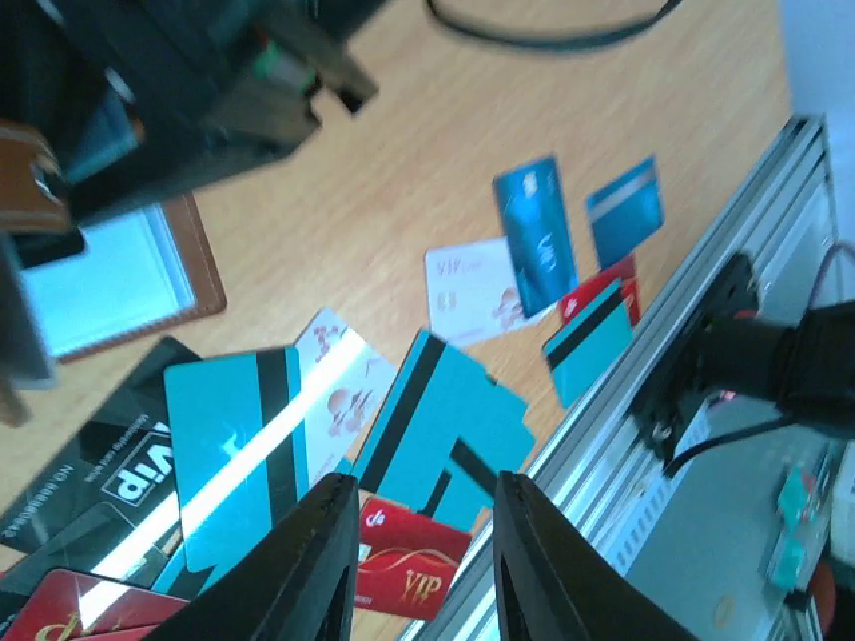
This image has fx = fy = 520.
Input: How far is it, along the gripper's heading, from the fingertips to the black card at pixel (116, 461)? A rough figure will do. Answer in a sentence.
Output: For the fingertips to be even with the black card at pixel (116, 461), the arm must advance 7 centimetres.
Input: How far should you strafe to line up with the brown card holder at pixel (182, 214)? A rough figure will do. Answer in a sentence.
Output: Centering the tool tip on the brown card holder at pixel (182, 214) calls for a sideways translation of 9 centimetres left.
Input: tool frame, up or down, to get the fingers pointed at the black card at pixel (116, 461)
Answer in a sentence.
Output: For pointing at the black card at pixel (116, 461), the required vertical shift in the gripper's own frame is down.
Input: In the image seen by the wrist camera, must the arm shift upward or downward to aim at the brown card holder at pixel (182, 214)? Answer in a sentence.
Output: To be aimed dead at the brown card holder at pixel (182, 214), I should move in my camera view up.
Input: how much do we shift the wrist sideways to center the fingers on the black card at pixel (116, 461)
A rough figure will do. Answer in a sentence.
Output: Laterally, the black card at pixel (116, 461) lies away from the gripper tips by 11 centimetres left.
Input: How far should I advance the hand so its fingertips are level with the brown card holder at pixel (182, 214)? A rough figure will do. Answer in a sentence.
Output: The along-axis distance from the fingertips to the brown card holder at pixel (182, 214) works out to 12 centimetres.
